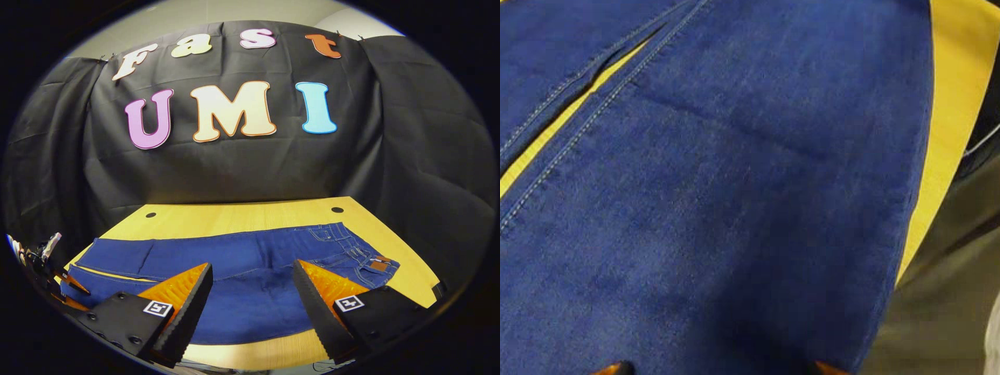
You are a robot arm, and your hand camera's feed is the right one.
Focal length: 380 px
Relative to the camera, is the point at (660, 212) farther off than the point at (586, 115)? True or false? false
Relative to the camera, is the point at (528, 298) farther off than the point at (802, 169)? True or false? false
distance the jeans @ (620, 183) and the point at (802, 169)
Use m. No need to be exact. 0.09
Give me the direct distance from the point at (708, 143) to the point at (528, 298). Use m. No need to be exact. 0.12
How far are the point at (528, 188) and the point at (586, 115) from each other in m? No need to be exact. 0.06
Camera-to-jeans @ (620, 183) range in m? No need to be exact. 0.17
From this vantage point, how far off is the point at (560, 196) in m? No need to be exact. 0.16
